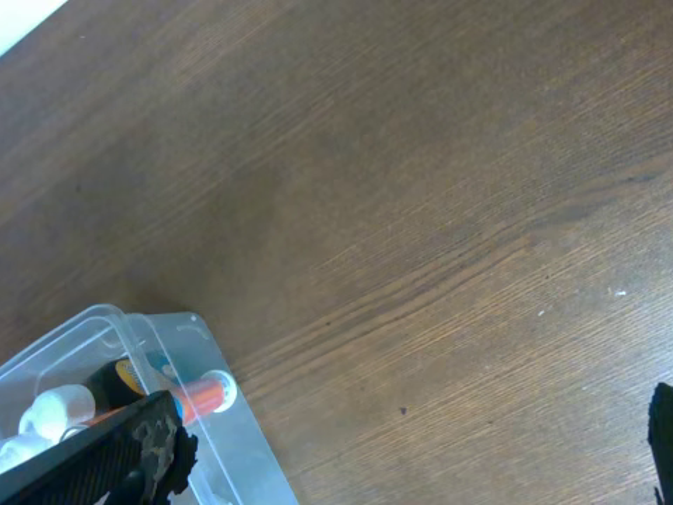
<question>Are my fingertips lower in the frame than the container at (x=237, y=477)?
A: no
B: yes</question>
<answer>A</answer>
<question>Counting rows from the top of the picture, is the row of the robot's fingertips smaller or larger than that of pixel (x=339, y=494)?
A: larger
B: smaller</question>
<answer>B</answer>
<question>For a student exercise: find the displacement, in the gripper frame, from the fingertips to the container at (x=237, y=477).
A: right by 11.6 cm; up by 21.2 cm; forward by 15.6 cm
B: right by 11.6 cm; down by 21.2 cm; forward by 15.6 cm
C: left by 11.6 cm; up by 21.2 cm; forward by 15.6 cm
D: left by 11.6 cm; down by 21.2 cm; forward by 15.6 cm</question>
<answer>D</answer>
